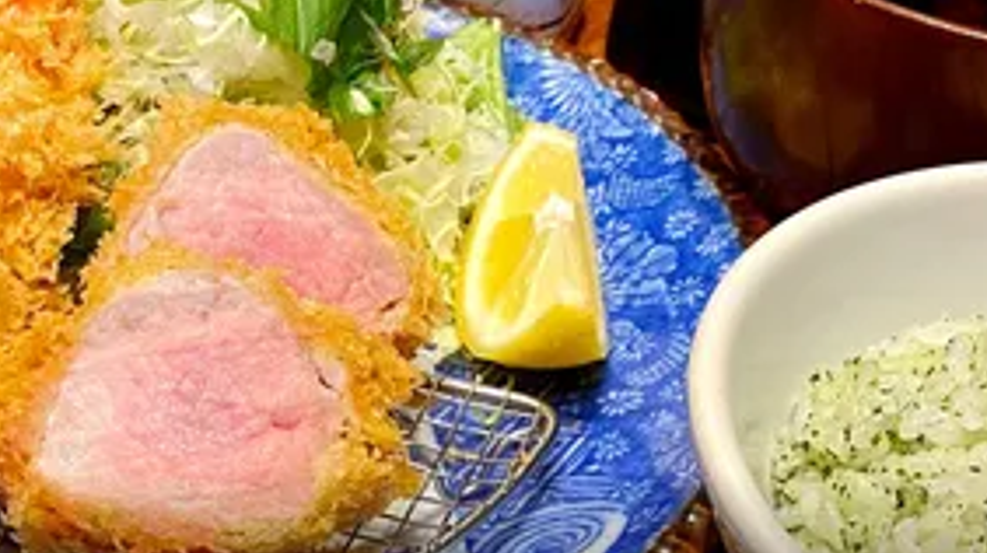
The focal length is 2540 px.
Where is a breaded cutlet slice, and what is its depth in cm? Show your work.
Location: (204, 421)
Opposite edges: (15, 432), (411, 393)
Apparent size = sqrt((411 - 15)^2 + (432 - 393)^2) = 398 px
Real size ≈ 6.8 cm
Depth = focal length * real size / apparent size = 2540 * 6.8 / 398 = 43.4 cm
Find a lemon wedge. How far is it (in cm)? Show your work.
Location: (533, 260)
Opposite edges: (530, 369), (537, 124)
Apparent size = sqrt((537 - 530)^2 + (369 - 124)^2) = 245 px
Real size ≈ 4.7 cm
Depth = focal length * real size / apparent size = 2540 * 4.7 / 245 = 48.7 cm
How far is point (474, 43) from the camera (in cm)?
55.7
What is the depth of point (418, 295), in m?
0.483
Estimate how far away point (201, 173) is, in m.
0.493
